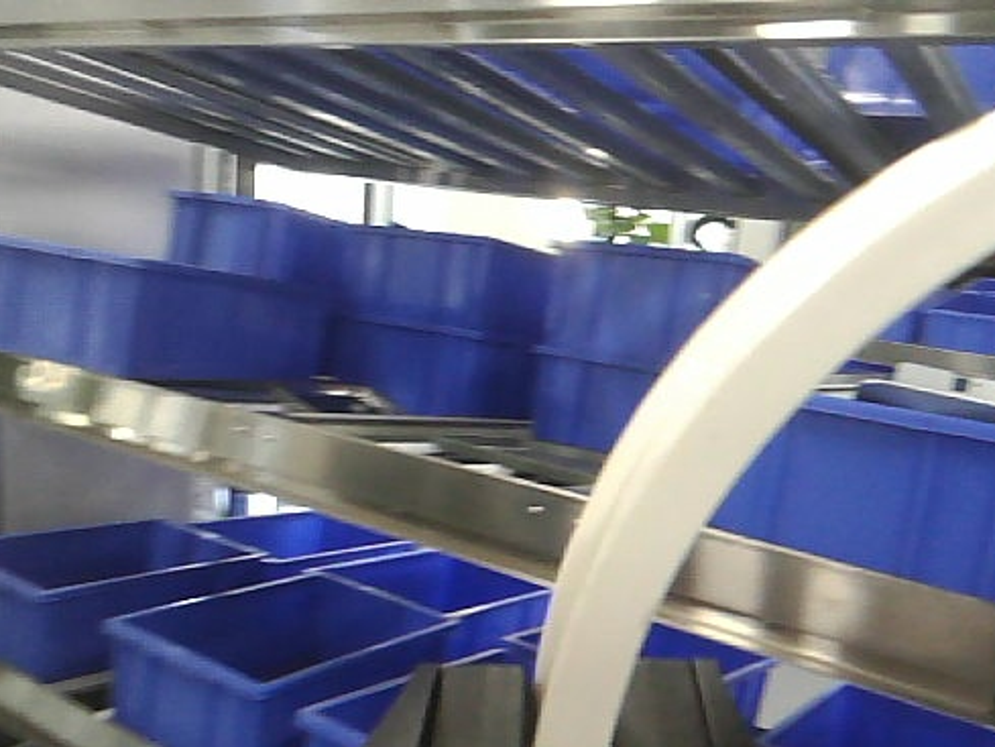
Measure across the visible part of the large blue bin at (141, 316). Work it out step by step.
Actual span: about 17.0 cm
Opposite edges: (132, 375), (150, 261)
Span in the image = sqrt((150 - 132)^2 + (375 - 261)^2) = 115 px
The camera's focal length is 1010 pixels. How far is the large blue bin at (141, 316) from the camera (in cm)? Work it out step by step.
Distance = focal length * actual span / span in the image = 1010 * 17.0 / 115 = 149.3 cm
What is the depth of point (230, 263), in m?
1.920
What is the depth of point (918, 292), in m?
0.085
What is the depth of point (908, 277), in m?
0.085
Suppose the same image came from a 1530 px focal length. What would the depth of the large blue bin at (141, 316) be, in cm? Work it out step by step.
Distance = focal length * actual span / span in the image = 1530 * 17.0 / 115 = 226.2 cm
